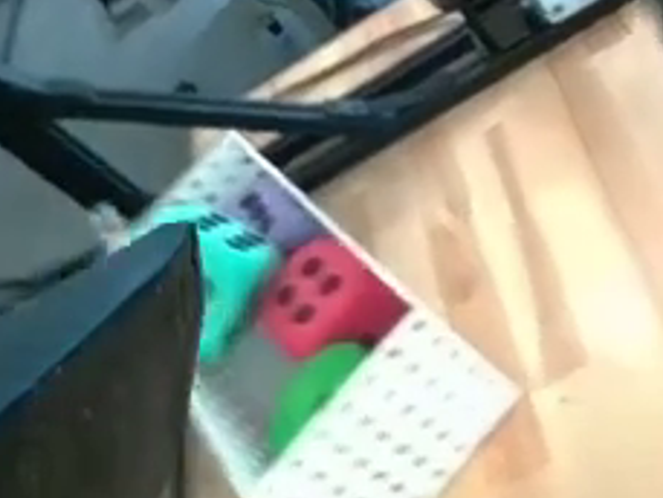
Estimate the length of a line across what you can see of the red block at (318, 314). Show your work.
Actual size ≈ 7.7 cm
Edges: (283, 350), (367, 266)
Size in the image = √((367 - 283)² + (350 - 266)²) = 119 px
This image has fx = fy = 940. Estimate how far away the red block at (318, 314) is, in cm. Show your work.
Depth = focal length · actual size / size in the image = 940 · 7.7 / 119 = 60.8 cm
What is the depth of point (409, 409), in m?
0.54
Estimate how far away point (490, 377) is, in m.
0.57
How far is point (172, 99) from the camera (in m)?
0.75
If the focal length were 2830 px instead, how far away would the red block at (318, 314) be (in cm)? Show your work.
Depth = focal length · actual size / size in the image = 2830 · 7.7 / 119 = 183.1 cm
